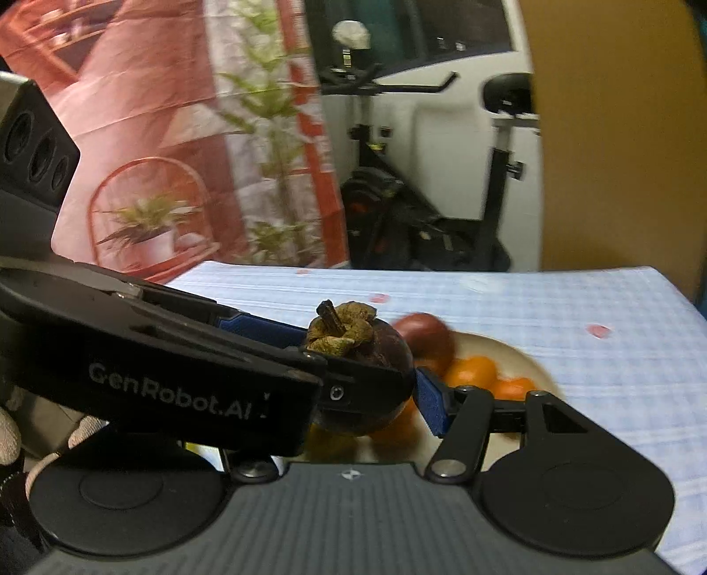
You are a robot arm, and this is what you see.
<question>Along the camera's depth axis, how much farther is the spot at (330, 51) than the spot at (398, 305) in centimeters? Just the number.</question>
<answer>106.3</answer>
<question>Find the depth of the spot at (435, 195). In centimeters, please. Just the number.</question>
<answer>137.7</answer>
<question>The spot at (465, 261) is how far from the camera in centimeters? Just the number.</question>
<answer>105.4</answer>
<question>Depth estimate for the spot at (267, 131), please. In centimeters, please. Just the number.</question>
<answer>102.2</answer>
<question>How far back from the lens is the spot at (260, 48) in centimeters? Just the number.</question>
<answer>89.9</answer>
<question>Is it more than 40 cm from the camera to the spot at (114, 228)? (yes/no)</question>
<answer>Yes.</answer>
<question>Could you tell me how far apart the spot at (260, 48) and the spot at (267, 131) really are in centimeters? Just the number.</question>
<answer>32.5</answer>
